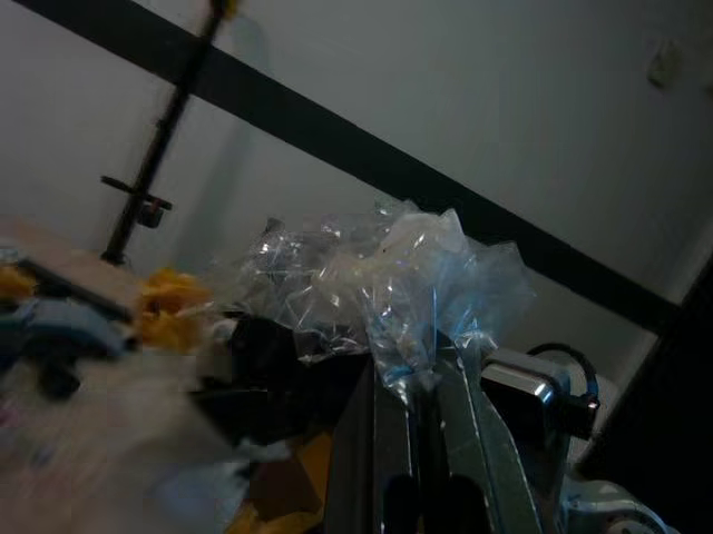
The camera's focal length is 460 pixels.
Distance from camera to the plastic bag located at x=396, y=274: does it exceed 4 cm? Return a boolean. True
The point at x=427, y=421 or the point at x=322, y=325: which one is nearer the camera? The point at x=427, y=421
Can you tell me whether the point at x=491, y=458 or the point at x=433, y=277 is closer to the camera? The point at x=491, y=458
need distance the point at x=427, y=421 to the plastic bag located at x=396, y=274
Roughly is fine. 4 cm
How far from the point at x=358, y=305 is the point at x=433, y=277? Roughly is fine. 2 cm
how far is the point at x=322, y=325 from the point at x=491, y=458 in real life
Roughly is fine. 5 cm
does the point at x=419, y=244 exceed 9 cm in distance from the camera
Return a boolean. True
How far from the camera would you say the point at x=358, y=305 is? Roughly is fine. 10 cm
